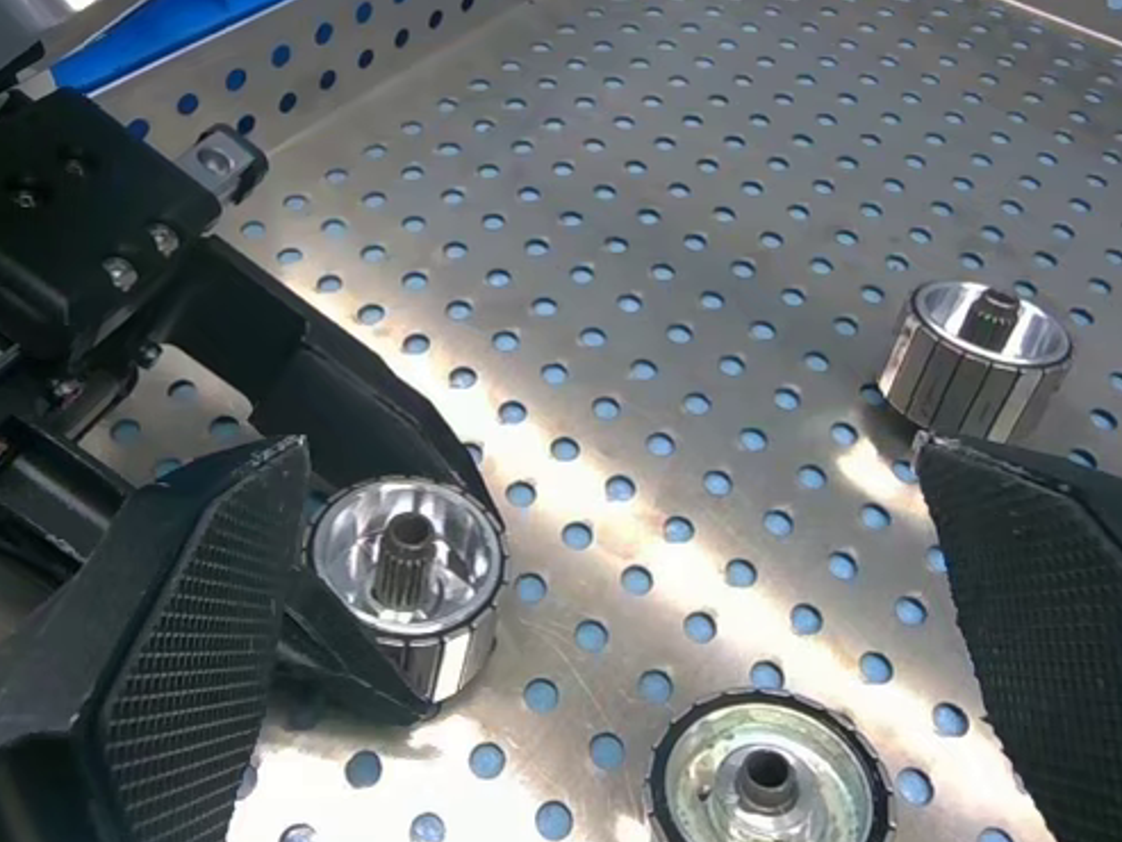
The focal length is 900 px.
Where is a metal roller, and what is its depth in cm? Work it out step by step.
Position in the image: (979, 360)
Edge pixels: (896, 336), (1055, 391)
Size in the image = sqrt((1055 - 896)^2 + (391 - 336)^2) = 168 px
Real size ≈ 3.7 cm
Distance = focal length * real size / size in the image = 900 * 3.7 / 168 = 19.8 cm
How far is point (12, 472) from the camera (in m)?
0.131
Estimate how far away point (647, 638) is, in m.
0.183
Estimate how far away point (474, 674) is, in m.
0.170
